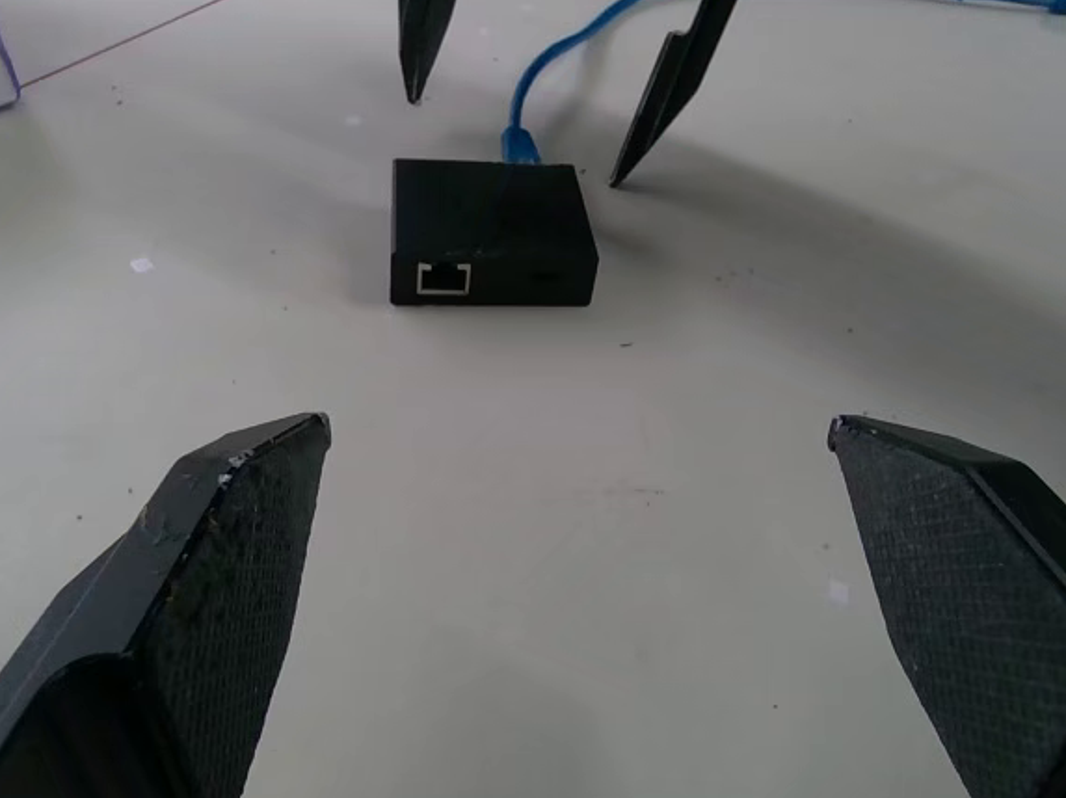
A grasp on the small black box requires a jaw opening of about 5.4 cm.
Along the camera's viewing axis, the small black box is 19.9 cm out.
